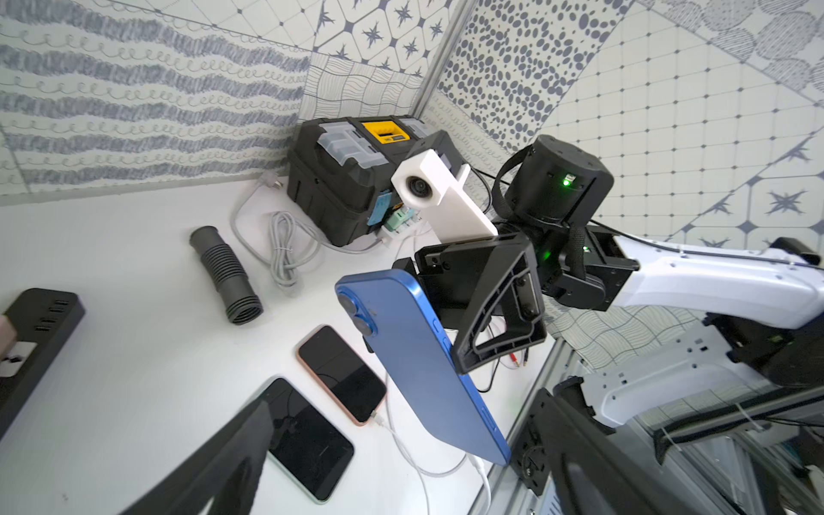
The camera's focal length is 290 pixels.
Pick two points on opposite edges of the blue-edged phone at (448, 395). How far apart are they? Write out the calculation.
Physical size ~ 14.6 cm
Edges: (365, 273), (494, 462)
Size in pixels = sqrt((494 - 365)**2 + (462 - 273)**2) = 229 px
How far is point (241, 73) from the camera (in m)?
0.518
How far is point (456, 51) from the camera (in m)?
0.813
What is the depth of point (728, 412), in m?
0.626
